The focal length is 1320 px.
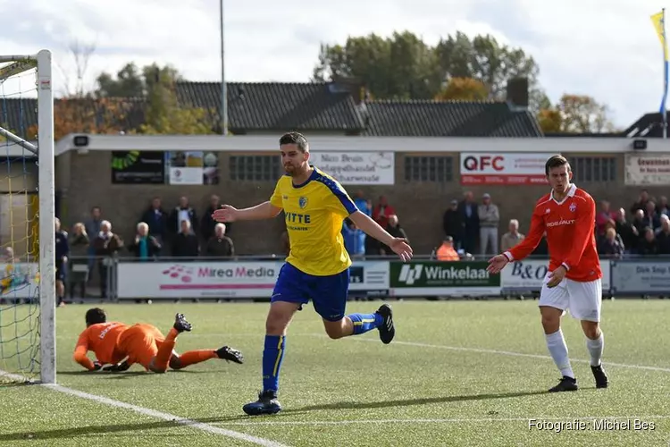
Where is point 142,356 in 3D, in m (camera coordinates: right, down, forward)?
(-1.86, 1.28, 12.78)

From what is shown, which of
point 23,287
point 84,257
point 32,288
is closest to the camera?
point 32,288

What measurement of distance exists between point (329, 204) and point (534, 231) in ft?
7.42

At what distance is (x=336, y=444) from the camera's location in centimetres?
749

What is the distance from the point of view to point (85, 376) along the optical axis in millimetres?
12430

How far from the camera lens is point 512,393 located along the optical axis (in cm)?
1038

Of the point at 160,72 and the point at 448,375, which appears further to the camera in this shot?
the point at 160,72

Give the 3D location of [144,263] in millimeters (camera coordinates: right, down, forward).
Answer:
(-4129, 861, 28594)

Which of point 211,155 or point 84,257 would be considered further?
point 211,155

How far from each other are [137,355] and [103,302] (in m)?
15.8

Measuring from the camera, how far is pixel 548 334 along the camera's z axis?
11.1m

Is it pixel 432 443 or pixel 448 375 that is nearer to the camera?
pixel 432 443

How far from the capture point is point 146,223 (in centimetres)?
3219

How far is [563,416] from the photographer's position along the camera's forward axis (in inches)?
347

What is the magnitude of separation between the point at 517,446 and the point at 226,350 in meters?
5.39

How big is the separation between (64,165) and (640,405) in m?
30.3

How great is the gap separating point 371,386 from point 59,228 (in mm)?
17386

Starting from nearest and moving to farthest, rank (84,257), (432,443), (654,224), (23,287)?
1. (432,443)
2. (23,287)
3. (84,257)
4. (654,224)

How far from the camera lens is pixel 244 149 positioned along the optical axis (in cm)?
3788

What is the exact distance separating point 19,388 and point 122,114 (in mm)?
62430

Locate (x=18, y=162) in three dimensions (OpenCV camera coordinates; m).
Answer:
(-4.38, -0.85, 18.28)

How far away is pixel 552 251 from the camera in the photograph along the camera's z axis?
36.2 ft

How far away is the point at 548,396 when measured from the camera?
10.1 m
